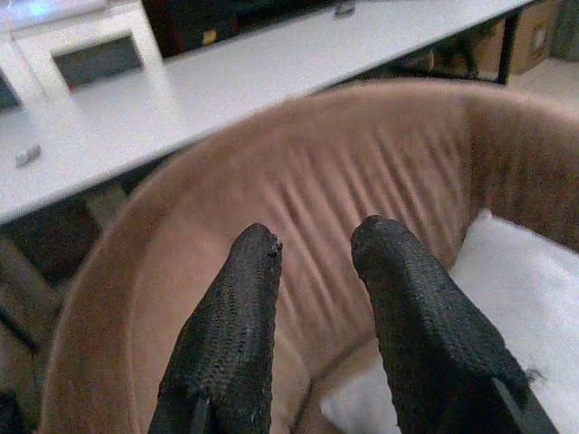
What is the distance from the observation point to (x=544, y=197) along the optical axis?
551 millimetres

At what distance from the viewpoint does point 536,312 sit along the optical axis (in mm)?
416

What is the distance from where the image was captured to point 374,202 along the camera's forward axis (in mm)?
564

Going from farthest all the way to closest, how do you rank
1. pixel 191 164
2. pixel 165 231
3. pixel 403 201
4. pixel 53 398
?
pixel 403 201 → pixel 191 164 → pixel 165 231 → pixel 53 398

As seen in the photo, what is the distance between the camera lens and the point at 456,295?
0.068 meters

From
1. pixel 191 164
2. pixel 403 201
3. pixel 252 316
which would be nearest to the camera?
pixel 252 316

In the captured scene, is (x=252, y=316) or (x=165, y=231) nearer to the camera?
(x=252, y=316)

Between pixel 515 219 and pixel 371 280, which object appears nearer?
pixel 371 280

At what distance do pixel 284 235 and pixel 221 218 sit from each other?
3.55 inches

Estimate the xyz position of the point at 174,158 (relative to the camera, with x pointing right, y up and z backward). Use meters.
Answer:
(-0.169, 0.082, -0.528)

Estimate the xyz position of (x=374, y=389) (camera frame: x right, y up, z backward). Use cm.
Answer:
(9.2, -19.6, -41.7)

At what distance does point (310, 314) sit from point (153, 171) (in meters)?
0.312

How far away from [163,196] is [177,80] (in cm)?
52.5

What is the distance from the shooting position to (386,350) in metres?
0.075

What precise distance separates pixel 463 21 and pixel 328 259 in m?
0.707

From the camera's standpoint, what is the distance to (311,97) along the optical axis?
0.601 metres

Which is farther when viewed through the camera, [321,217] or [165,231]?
[321,217]

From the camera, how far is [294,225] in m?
0.514

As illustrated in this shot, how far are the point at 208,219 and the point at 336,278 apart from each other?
20.8 cm

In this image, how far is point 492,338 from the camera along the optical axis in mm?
62

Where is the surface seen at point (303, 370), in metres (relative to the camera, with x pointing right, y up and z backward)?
(0.016, -0.221, -0.531)

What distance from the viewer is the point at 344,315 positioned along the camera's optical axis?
56.0cm
